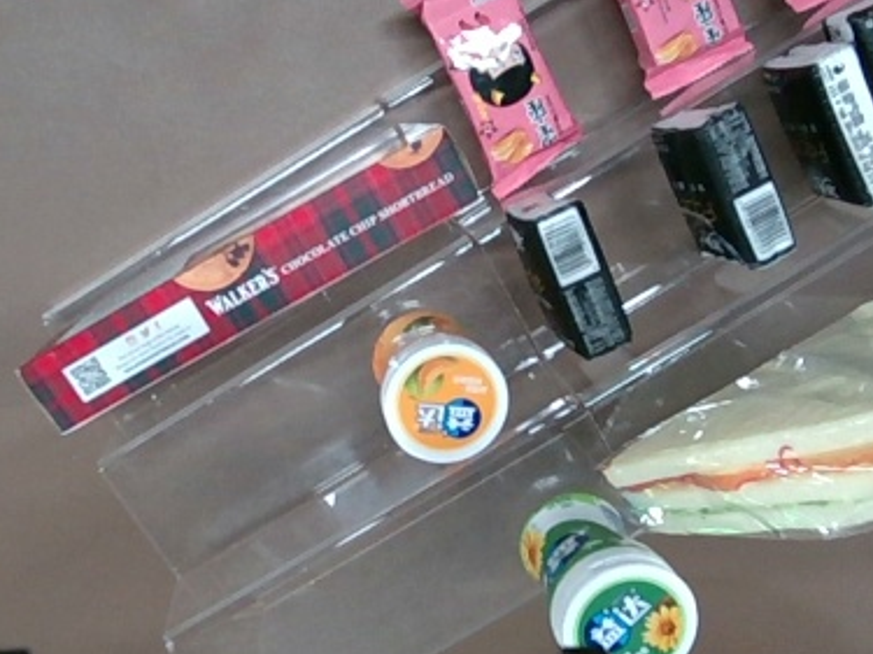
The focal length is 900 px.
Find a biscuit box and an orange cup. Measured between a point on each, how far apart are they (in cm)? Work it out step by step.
Biscuit box: pixel (245, 287), depth ≈ 43.4 cm
Orange cup: pixel (441, 396), depth ≈ 38.9 cm
Offset in the image plane ≈ 10.3 cm
Depth offset = 43.4 − 38.9 = 4.5 cm
Straight-line distance = √(offset in the image plane² + depth offset²) = √(10.3² + 4.5²) = 11.2 cm
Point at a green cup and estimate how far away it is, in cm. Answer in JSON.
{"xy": [625, 613], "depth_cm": 34.9}
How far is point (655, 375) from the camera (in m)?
0.41
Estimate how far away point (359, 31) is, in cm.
51.8
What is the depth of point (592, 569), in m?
0.35
